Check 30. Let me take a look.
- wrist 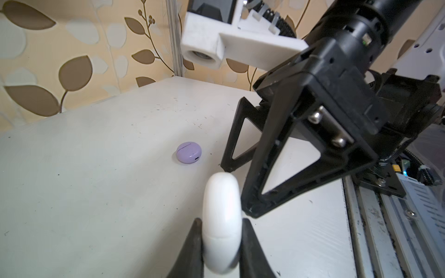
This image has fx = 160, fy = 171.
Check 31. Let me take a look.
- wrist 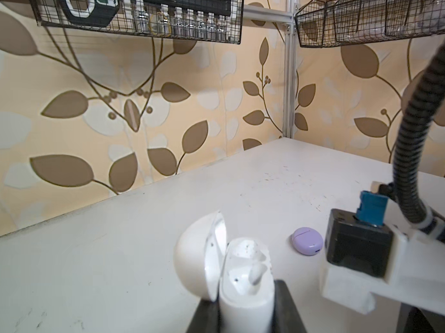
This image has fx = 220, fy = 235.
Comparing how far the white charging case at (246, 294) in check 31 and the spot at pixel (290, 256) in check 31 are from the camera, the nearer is the white charging case at (246, 294) in check 31.
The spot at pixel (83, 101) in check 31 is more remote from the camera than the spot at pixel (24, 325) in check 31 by 22.6 centimetres.
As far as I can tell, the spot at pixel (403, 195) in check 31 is 8.7 centimetres from the camera.
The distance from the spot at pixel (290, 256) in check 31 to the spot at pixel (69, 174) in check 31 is 51.9 centimetres.
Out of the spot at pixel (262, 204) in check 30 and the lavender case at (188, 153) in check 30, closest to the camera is the spot at pixel (262, 204) in check 30.
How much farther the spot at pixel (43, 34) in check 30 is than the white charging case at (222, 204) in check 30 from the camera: 32.4 centimetres.
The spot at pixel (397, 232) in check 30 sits 21.0 centimetres from the camera.
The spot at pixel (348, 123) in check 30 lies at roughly 8.1 centimetres from the camera.
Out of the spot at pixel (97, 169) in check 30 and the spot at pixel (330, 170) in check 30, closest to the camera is the spot at pixel (330, 170) in check 30.
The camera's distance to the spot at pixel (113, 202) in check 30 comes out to 23.2 centimetres.
